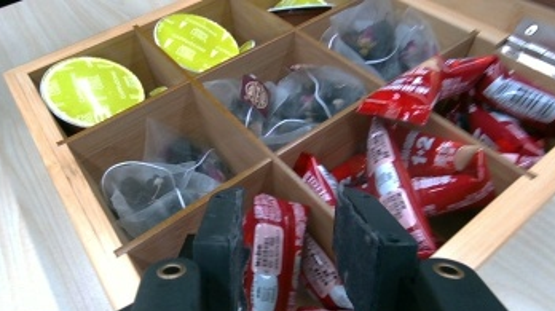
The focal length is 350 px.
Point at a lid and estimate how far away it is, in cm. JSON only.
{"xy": [90, 88], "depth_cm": 19.2}
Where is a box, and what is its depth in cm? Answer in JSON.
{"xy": [80, 155], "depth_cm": 16.6}
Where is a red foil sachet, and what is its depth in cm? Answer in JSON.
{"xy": [275, 220], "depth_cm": 12.4}
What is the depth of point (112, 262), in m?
0.12
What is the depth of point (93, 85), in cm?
19.4
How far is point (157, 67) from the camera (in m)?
0.21
